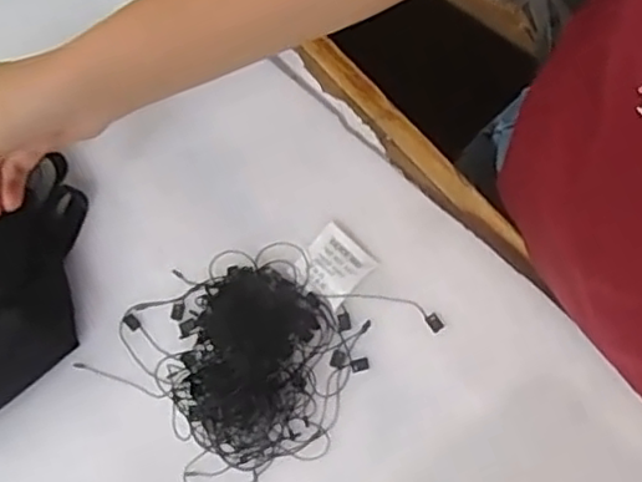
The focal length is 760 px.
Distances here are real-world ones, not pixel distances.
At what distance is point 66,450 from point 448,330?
0.24 m

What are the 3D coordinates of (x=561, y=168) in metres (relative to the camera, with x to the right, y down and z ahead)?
(0.120, -0.036, 0.376)

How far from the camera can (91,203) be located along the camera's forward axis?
50.6 cm

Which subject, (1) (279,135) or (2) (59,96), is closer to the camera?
(2) (59,96)

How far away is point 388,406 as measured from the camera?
17.18 inches

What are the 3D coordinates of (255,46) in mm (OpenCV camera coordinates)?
(-35, -106, 425)

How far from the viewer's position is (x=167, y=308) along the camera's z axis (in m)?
0.48

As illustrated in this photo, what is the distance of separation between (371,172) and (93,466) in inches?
9.74

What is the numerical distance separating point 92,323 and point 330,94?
0.686 ft

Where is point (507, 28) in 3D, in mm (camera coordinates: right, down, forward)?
(176, -201, 719)

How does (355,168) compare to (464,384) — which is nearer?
(464,384)

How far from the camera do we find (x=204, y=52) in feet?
1.38

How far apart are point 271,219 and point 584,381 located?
0.21 m

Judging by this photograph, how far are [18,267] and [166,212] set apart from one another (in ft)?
0.31

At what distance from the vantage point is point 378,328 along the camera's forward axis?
1.470 feet

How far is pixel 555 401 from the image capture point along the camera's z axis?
1.374ft

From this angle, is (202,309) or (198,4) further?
(202,309)

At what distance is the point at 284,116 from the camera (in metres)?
0.50

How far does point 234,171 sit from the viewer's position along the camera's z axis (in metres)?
0.50

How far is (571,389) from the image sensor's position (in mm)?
418

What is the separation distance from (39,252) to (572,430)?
1.112 ft
